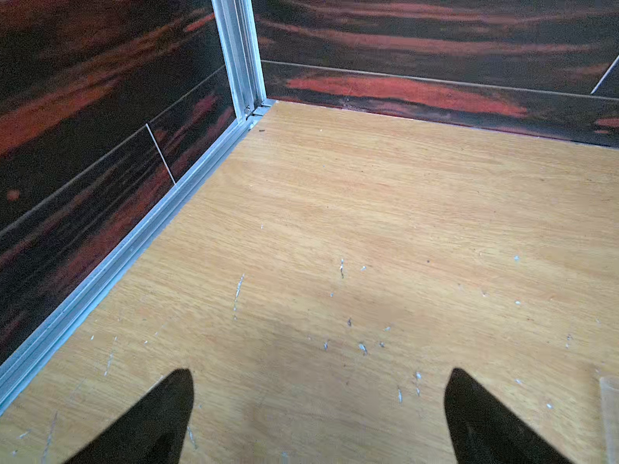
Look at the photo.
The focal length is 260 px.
between pixel (250, 304) and pixel (520, 100) which is further from camera
Return JSON. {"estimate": "pixel (520, 100)"}
Need to know the nearer one: pixel (353, 198) or pixel (447, 340). Return JSON. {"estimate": "pixel (447, 340)"}
Tell me which of pixel (498, 39) and pixel (591, 416) sits nearer to the lens. Return JSON. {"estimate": "pixel (591, 416)"}
Straight-line distance, pixel (591, 416) to pixel (447, 340)? (in cm) No need to be exact. Return JSON. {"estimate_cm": 8}
How far are pixel (353, 198) and pixel (250, 304) from each other? (in cm) No need to be exact. Return JSON. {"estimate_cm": 14}
Estimate the distance between the camera and pixel (64, 373). (in cm) No need to be exact. Return JSON. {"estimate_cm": 18}
How far would I have to move to get from pixel (498, 39) to pixel (64, 373) in a straight line? (in cm) No need to be exact. Return JSON. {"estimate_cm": 49}
